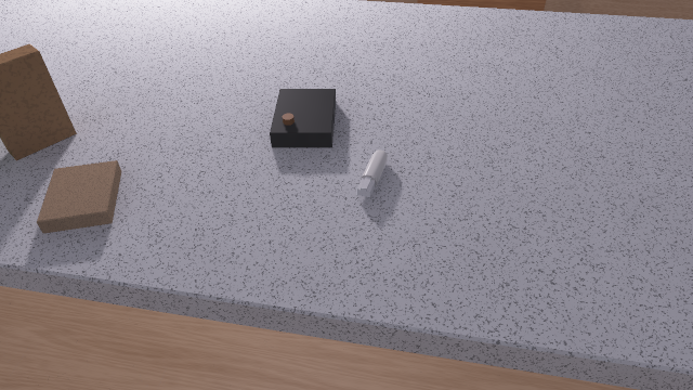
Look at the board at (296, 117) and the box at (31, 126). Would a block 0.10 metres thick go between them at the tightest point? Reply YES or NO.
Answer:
YES
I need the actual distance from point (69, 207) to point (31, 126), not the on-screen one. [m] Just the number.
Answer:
0.12
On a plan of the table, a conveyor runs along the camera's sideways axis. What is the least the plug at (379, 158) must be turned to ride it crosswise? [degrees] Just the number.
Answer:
20
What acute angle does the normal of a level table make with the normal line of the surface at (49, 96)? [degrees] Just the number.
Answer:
90
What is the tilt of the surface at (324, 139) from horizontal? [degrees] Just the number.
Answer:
89
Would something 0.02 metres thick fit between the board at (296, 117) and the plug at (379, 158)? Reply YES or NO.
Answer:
YES
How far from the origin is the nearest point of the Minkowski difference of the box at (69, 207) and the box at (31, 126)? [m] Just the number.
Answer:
0.06
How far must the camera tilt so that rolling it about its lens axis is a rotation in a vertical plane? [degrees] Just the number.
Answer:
43
